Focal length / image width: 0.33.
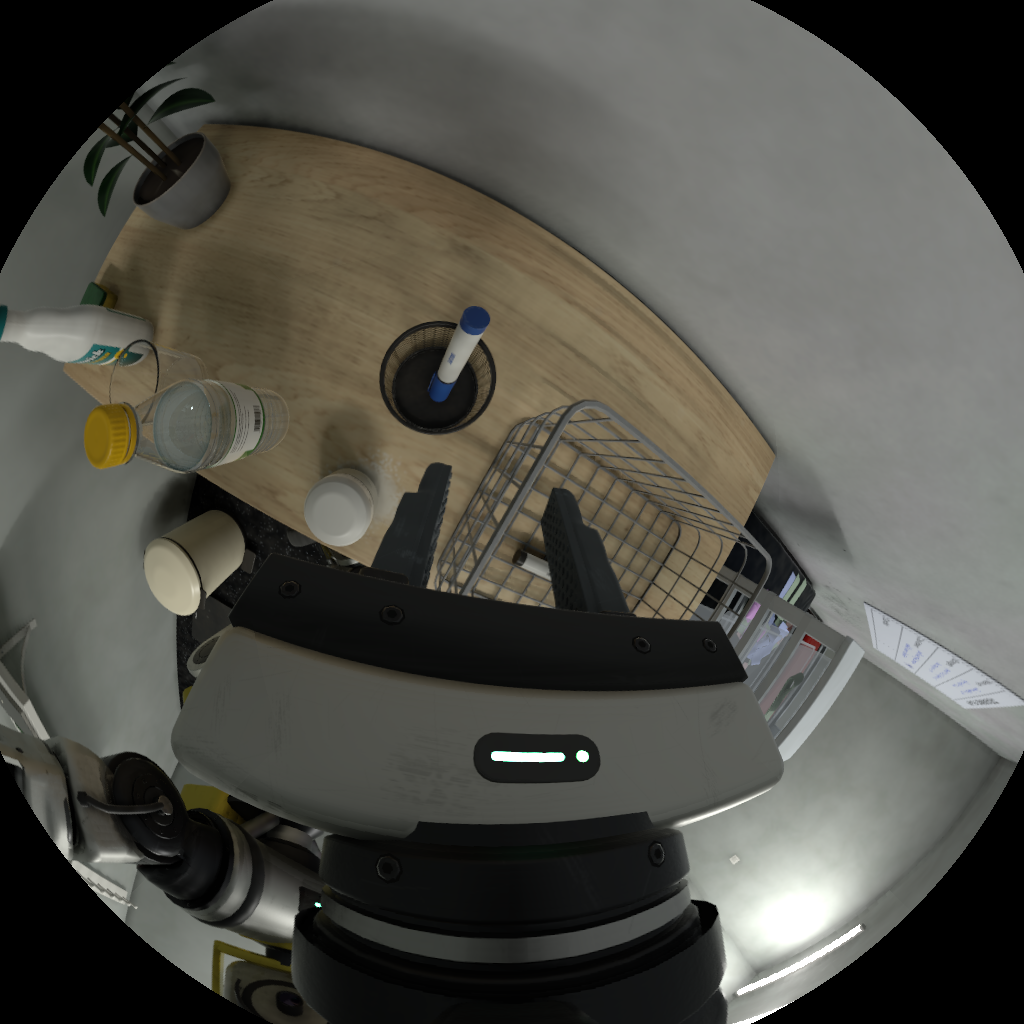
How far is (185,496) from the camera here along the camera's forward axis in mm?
839

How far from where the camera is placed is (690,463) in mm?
404

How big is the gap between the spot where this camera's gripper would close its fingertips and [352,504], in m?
0.16

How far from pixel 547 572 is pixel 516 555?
39mm

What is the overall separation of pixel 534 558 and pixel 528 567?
0.01 metres

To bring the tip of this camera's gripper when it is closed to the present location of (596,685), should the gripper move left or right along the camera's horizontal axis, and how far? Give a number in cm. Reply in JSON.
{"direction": "right", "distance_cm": 2.1}

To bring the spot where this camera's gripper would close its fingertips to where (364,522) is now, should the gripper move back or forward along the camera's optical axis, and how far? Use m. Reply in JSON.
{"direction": "forward", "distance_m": 0.116}

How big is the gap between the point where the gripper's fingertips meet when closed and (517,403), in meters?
0.21

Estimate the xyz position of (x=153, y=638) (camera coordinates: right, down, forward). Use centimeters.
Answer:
(-146.5, 51.7, 75.9)

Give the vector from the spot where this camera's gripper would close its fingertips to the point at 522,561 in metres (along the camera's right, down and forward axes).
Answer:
(0.017, 0.060, 0.203)

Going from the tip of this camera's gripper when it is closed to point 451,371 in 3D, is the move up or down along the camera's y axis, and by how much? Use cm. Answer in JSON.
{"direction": "up", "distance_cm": 9.8}

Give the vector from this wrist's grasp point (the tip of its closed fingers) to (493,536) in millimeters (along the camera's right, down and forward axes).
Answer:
(-5, 22, 51)

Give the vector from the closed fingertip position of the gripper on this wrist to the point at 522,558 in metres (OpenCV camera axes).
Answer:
(0.017, 0.056, 0.202)

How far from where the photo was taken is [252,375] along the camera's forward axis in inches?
10.00

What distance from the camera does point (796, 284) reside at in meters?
0.16

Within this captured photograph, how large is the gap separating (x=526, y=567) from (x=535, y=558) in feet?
0.04

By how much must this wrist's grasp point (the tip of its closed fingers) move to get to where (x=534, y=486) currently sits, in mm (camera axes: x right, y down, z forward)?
(30, -19, 203)

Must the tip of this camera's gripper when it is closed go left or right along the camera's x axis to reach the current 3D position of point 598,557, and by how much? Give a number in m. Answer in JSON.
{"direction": "right", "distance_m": 0.035}

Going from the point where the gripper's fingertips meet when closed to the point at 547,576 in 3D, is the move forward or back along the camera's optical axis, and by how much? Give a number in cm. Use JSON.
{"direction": "forward", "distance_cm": 21.6}

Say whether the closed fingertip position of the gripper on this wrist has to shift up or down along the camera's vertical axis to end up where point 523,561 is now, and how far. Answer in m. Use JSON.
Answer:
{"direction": "down", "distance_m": 0.060}
